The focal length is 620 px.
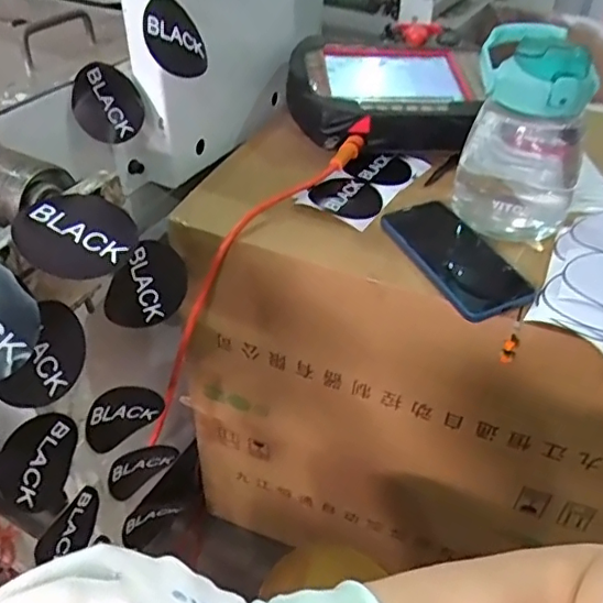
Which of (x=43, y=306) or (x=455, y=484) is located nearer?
(x=43, y=306)

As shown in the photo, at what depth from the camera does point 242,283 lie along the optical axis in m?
0.653

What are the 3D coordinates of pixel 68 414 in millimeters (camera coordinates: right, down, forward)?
(-188, 91, 497)

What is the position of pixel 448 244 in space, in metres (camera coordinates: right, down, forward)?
(0.165, -0.064, 0.693)

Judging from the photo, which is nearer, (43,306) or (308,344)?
(43,306)

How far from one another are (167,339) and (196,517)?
351 millimetres

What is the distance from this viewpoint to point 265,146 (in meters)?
0.761

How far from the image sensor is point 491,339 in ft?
1.830

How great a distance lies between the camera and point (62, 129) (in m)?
0.597

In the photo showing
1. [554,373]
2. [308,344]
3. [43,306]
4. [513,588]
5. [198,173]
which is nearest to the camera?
[513,588]

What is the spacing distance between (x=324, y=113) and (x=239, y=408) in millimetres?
370

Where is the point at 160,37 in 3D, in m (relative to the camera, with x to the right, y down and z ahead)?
(-0.138, -0.258, 0.604)

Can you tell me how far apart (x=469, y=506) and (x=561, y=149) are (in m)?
0.417

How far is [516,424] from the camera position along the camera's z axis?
0.619 m

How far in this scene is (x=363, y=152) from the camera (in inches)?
29.19

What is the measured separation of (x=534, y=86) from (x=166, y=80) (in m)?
0.360

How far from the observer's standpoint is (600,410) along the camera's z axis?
0.573m

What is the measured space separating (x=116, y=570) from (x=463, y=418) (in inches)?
18.11

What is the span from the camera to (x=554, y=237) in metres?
0.648

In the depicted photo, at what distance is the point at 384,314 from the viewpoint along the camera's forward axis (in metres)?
0.597

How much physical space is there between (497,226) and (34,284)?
0.439m

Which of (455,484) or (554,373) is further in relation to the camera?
(455,484)

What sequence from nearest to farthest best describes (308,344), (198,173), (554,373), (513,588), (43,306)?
(513,588), (43,306), (554,373), (308,344), (198,173)
